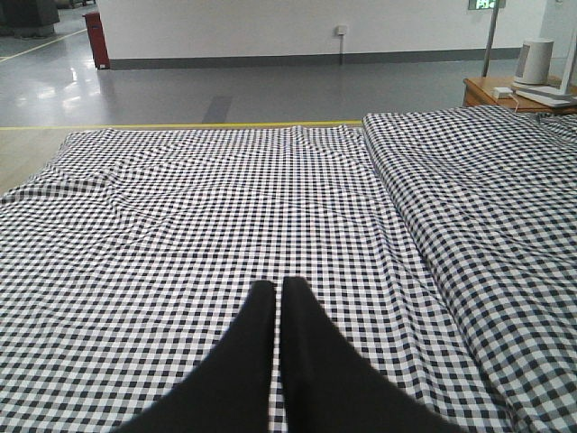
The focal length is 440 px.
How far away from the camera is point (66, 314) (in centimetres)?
76.0

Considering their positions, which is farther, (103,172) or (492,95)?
(492,95)

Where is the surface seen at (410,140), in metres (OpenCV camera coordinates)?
(0.370, -0.162, 1.245)

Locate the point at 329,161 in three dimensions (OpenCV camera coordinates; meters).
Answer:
(0.149, -0.105, 1.276)

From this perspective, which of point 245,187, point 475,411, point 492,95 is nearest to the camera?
point 475,411

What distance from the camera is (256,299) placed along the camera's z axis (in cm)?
10.7

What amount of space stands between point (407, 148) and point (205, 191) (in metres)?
0.547

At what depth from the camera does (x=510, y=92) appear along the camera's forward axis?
1.752 meters

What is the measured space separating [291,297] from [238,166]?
1175mm

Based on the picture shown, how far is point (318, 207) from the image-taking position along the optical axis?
105.3 cm

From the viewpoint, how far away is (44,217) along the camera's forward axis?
41.59 inches

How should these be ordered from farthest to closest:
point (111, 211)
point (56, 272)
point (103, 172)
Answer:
1. point (103, 172)
2. point (111, 211)
3. point (56, 272)

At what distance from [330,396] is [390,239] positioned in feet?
2.900

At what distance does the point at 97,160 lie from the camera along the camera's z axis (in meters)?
1.336

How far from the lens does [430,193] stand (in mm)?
947

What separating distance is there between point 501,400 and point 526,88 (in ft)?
5.150

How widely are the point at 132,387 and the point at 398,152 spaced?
85.2 cm

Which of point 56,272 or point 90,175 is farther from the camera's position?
point 90,175

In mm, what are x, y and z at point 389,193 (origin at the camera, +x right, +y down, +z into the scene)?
(272, -13, 1080)

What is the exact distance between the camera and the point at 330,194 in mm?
1106

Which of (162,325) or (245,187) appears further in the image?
(245,187)

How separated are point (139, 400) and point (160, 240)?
0.387 metres

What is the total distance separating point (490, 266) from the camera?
0.710 meters
